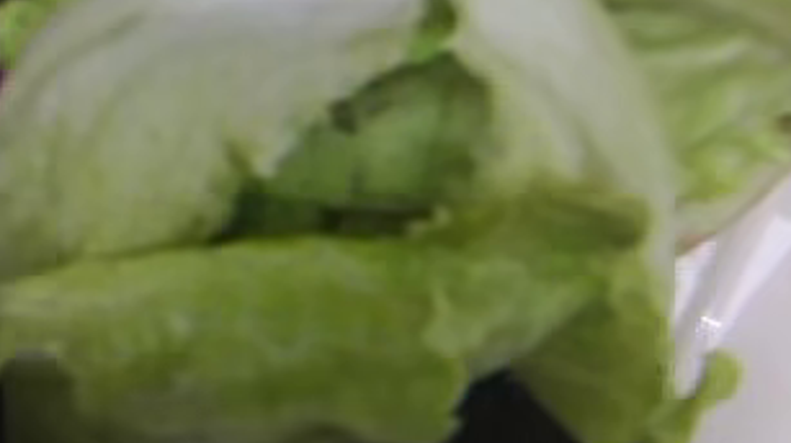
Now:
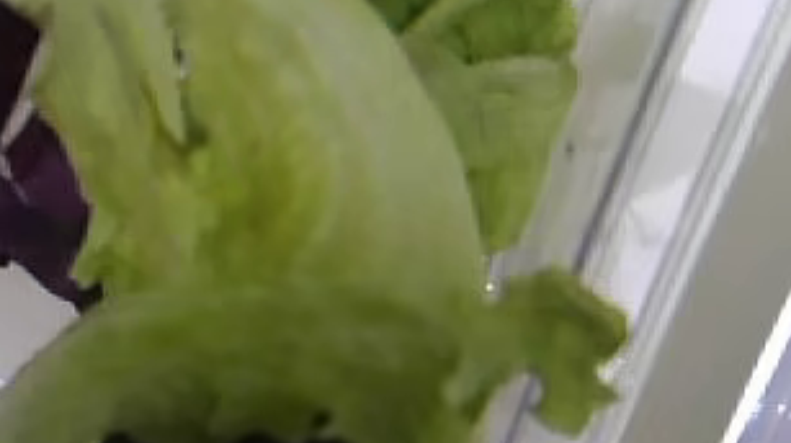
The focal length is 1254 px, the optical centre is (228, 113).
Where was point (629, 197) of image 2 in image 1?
out of view
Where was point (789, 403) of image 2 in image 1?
out of view
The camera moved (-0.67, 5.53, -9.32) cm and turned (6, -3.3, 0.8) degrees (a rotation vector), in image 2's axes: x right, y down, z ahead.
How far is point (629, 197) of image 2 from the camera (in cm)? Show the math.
Same point in image 1: out of view, so can't triangulate
Depth by eye ≈ 22.4 cm
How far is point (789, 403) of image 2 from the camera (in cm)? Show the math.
Same point in image 1: out of view, so can't triangulate
Depth by eye ≈ 22.9 cm
